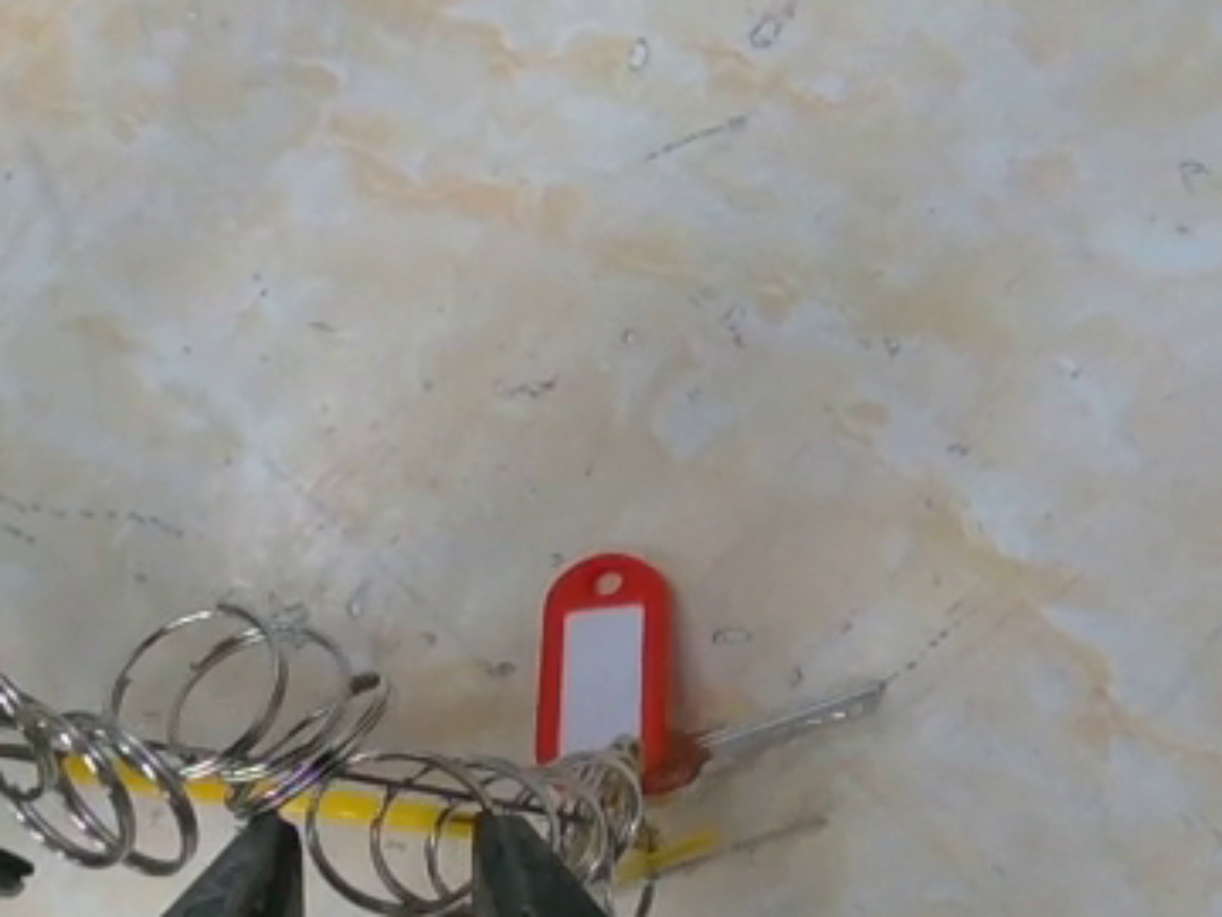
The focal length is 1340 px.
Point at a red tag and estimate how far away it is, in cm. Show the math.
Location: (605, 616)
Edges: (541, 663), (670, 663)
Size in the image = 670 - 541 = 129 px
Physical size ≈ 2.2 cm
Distance from the camera = focal length × physical size / size in the image = 1340 × 2.2 / 129 = 22.9 cm
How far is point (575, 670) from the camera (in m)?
0.230
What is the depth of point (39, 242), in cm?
29.6
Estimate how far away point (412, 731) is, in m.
0.250
